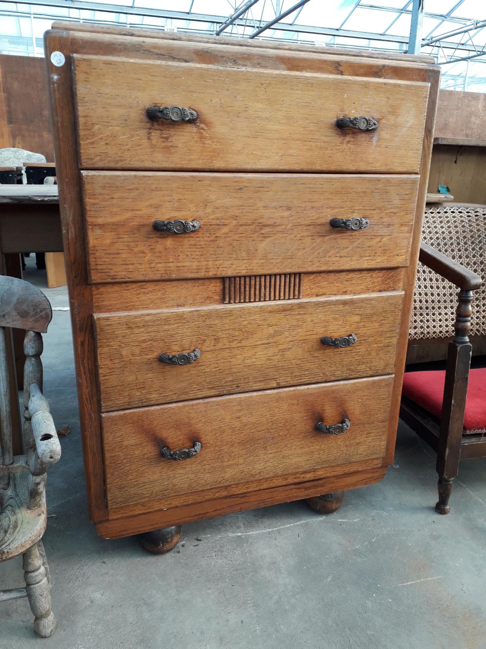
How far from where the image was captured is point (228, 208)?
1.15 meters

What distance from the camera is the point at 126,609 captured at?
1254 millimetres

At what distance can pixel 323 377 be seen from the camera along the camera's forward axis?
1379mm

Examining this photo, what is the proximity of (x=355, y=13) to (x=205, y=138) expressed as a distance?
42.6 feet

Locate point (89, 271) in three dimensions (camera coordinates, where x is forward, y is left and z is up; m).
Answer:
(1.08, 0.33, 0.12)

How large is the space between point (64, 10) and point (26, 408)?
12991 mm

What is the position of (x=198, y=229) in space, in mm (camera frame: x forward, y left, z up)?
(1133, 100, 215)

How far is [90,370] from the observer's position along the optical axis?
116 centimetres

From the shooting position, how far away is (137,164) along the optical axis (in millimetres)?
1054

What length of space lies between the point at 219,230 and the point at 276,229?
0.14m

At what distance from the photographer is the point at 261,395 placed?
1.32 m

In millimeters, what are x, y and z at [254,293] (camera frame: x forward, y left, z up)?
(1246, -29, 76)

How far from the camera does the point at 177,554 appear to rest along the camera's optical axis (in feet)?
4.73

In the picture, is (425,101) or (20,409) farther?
(20,409)

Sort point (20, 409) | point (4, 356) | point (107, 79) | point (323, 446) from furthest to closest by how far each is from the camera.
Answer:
point (20, 409) → point (323, 446) → point (4, 356) → point (107, 79)

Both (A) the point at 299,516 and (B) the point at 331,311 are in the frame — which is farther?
(A) the point at 299,516

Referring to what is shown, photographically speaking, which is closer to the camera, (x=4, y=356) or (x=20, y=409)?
(x=4, y=356)

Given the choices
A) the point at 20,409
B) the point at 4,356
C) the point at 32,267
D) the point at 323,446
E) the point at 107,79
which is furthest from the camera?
the point at 32,267

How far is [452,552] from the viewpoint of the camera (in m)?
1.47

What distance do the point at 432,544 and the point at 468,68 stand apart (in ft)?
53.1

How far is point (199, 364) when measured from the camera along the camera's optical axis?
1241 mm

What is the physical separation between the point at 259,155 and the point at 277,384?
582 millimetres

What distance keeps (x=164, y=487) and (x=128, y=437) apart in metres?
0.18
